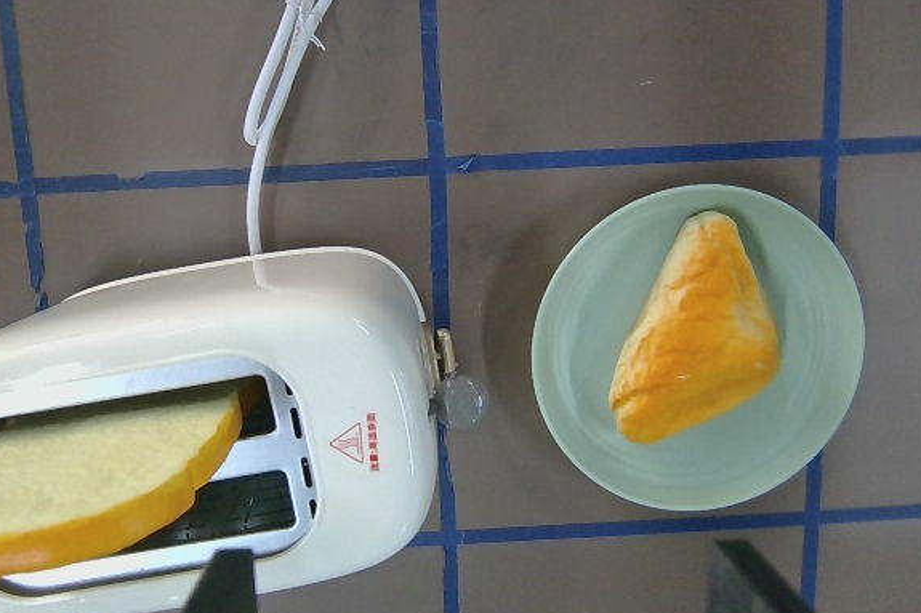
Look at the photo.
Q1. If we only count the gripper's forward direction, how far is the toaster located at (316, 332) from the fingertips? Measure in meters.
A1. 0.14

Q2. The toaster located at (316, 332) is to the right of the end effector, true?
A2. No.

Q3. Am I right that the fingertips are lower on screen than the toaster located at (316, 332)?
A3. Yes.

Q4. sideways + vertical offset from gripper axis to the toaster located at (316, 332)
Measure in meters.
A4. left: 0.05, up: 0.03

